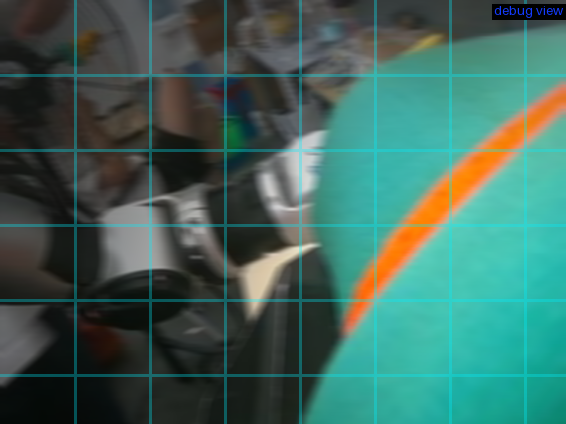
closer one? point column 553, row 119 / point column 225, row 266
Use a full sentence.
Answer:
Depth-wise, of point column 553, row 119 and point column 225, row 266, the nearer is point column 553, row 119.
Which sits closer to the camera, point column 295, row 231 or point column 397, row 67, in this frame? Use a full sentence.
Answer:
From the camera's viewpoint, the closer of point column 295, row 231 and point column 397, row 67 is point column 397, row 67.
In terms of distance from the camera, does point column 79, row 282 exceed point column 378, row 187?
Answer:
Yep
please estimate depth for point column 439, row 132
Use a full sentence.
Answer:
Point column 439, row 132 lies at roughly 6.6 cm from the camera.
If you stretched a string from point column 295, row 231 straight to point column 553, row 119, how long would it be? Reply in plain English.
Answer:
Straight-line distance, point column 295, row 231 to point column 553, row 119: 31.2 cm.
